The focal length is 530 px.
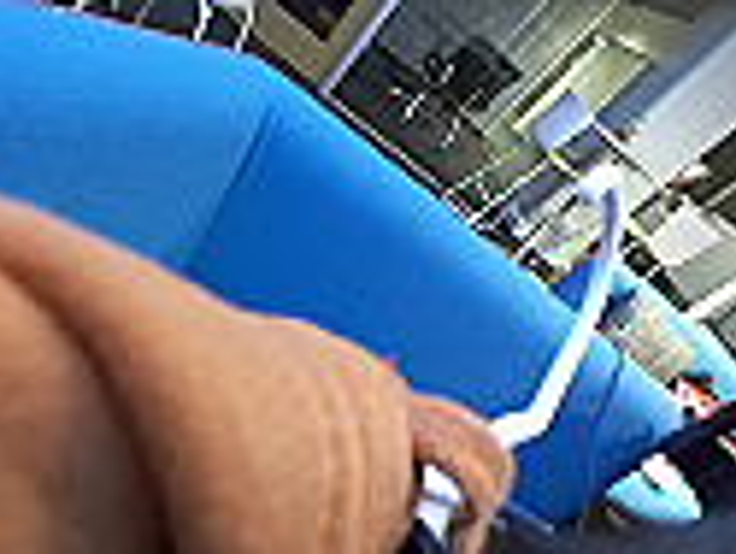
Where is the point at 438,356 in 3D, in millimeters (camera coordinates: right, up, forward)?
(116, -132, 882)

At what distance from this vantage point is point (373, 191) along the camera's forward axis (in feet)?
2.524

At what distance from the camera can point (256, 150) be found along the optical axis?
72.6 cm

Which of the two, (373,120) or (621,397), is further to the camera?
(373,120)

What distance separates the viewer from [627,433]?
37.79 inches

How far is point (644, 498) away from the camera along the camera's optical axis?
1528 mm

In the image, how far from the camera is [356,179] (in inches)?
29.91

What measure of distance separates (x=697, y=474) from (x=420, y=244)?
1.964 ft

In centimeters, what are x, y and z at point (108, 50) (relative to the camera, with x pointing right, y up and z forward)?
(-24.1, 21.1, 48.1)

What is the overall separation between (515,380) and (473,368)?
7.6cm

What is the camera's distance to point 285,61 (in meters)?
3.365

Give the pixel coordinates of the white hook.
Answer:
[574, 332]

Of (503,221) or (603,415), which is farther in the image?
(503,221)

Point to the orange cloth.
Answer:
(97, 386)

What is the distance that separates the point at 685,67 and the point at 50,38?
3.768 m

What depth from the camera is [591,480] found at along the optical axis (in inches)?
39.32

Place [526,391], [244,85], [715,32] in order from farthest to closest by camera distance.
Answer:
[715,32] → [526,391] → [244,85]

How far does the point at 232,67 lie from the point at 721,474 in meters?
0.948

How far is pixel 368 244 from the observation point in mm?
792
